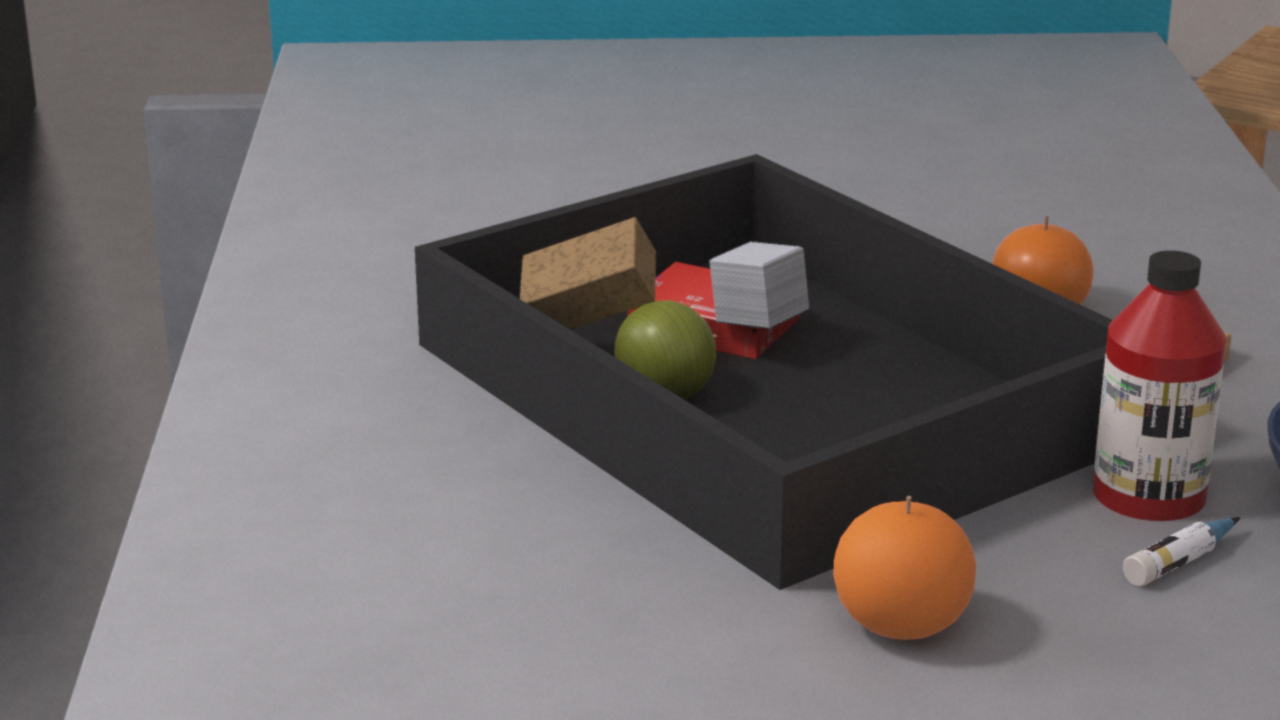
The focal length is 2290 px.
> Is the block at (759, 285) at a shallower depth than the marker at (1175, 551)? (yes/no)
no
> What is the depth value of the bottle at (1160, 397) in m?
1.35 m
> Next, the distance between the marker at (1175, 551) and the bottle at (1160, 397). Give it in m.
0.09 m
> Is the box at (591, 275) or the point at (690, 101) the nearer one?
the box at (591, 275)
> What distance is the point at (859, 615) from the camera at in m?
1.25 m
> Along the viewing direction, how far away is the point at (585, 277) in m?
1.50 m
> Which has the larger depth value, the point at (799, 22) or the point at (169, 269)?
the point at (169, 269)
